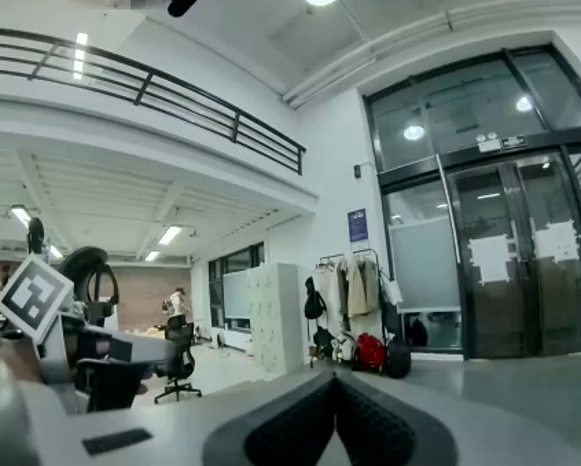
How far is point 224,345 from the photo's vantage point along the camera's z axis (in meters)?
5.24

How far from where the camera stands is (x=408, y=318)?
2.42m

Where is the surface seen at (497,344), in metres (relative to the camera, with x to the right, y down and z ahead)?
(2.442, 1.268, 1.443)

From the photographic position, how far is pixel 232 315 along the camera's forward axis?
571.0cm

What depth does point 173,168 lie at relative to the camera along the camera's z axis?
214.1 cm

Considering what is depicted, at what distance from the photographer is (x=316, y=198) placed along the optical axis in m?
3.59

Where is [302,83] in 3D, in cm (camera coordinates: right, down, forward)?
(12.8, -296.0, 374.7)

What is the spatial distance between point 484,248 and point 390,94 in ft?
10.42

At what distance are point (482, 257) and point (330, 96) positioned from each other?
3979 millimetres

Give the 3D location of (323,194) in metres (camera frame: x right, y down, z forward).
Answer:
(0.547, -0.665, 3.502)

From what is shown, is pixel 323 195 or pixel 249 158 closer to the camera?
pixel 249 158

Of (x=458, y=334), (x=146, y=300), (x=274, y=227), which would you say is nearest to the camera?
(x=458, y=334)

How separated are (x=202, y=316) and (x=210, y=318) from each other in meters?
0.38

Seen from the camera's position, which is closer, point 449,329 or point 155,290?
point 449,329

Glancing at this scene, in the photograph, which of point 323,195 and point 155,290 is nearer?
point 323,195

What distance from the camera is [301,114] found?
437.9cm

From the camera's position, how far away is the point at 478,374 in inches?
49.52

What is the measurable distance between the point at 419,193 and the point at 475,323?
197.5 cm

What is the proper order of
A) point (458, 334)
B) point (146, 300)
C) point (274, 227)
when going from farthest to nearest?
point (146, 300) > point (274, 227) > point (458, 334)

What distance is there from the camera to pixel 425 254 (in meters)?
2.42

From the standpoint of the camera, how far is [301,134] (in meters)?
4.24

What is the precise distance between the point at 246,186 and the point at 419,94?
3236mm

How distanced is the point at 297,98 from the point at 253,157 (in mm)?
2337
